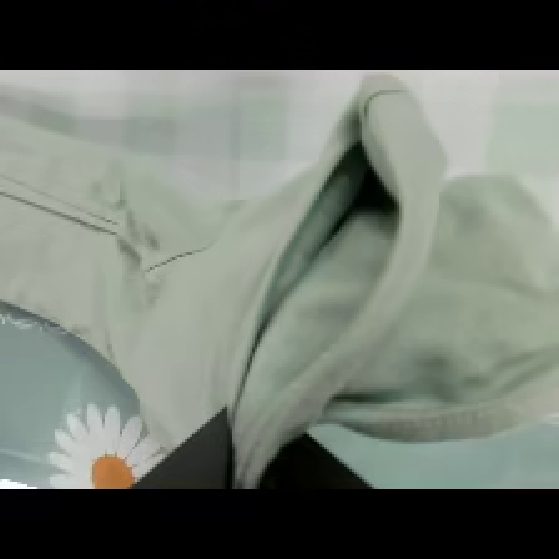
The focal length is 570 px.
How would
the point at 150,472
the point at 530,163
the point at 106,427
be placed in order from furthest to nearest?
1. the point at 106,427
2. the point at 530,163
3. the point at 150,472

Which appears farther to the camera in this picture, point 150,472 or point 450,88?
point 450,88

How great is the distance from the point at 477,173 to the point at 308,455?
24.8cm

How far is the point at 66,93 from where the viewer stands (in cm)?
41.0

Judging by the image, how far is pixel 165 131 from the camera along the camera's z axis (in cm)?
39.0

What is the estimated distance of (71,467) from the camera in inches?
18.05

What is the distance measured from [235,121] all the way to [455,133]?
0.136 meters

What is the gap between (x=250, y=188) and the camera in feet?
1.244

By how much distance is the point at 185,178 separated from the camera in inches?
15.41

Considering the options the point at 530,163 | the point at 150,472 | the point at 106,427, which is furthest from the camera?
the point at 106,427

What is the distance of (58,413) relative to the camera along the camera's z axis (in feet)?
1.476

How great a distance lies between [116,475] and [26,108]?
28.5 cm

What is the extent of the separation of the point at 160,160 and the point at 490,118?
20.9 cm

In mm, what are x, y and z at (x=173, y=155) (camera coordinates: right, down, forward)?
(-47, -106, 391)

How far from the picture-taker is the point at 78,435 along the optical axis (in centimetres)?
45.1

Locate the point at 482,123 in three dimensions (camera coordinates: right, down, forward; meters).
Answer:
(0.138, -0.107, 0.328)

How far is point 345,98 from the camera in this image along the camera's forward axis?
1.148 ft

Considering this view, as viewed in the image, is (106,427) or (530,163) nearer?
(530,163)

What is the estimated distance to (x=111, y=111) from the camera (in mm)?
400

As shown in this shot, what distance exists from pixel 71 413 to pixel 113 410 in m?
0.037

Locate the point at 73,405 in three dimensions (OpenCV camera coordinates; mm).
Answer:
(-131, 74, 446)

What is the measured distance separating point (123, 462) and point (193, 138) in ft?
0.813
